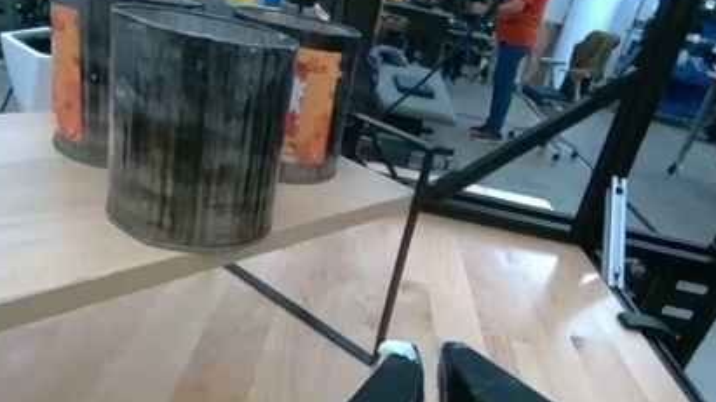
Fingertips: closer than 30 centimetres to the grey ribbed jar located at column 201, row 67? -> yes
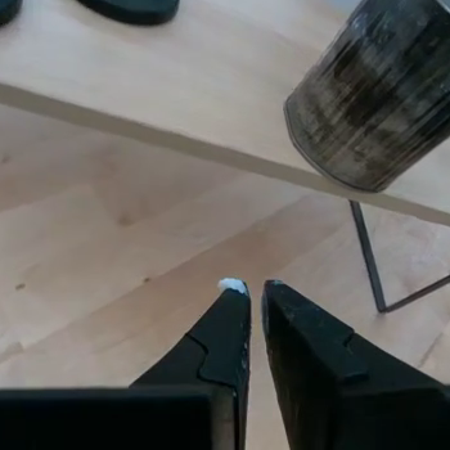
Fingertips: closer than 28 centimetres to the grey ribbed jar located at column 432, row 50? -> yes
